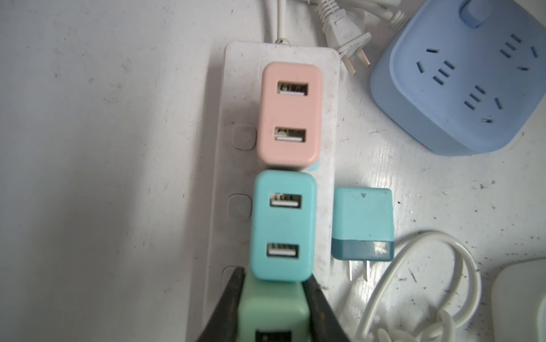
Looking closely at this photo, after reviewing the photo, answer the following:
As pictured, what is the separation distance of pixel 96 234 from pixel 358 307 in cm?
21.0

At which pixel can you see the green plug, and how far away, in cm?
[273, 311], 6.7 cm

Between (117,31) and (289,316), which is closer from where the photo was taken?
(289,316)

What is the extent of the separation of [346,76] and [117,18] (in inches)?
7.63

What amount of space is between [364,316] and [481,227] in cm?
11.6

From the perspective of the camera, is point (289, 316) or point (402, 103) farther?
point (402, 103)

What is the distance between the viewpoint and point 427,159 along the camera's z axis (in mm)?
153

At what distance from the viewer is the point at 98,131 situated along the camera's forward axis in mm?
154

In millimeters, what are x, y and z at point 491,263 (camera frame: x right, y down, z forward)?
(172, 71, 150)

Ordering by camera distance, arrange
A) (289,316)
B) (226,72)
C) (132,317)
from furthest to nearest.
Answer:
(132,317), (226,72), (289,316)

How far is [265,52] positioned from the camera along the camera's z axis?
126 mm

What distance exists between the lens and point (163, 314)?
147 mm

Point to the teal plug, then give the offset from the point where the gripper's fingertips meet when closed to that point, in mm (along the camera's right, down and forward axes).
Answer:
(282,225), offset (5, -29, -18)

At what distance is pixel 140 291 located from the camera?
14.8cm

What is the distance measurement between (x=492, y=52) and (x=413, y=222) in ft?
0.391

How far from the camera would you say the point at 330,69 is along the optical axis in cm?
12.6

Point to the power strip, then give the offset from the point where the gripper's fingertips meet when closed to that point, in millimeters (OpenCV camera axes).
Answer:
(230,171), offset (-25, -48, 29)

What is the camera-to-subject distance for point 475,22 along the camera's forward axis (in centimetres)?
12.6

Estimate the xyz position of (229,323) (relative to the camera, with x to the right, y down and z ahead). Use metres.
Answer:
(-0.014, 0.048, 0.063)

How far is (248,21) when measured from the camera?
0.521 feet
